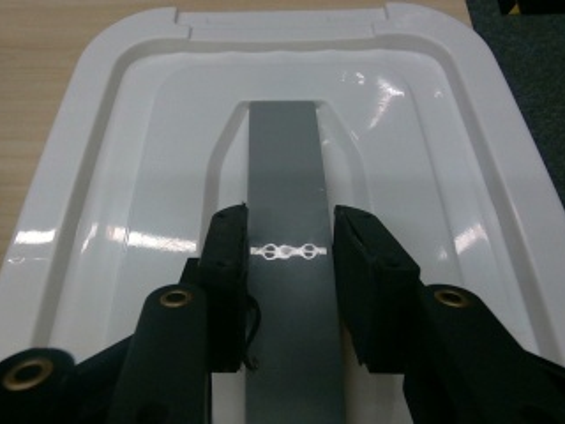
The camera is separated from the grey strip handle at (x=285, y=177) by 0.15 m.
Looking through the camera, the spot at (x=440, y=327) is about 0.07 m away.
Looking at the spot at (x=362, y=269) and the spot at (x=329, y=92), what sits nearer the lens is the spot at (x=362, y=269).
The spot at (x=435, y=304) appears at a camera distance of 0.07 m.
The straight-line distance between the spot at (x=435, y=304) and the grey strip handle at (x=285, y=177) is 0.09 m.
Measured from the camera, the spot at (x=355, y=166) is 0.18 m away.
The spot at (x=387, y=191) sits 0.17 m from the camera.
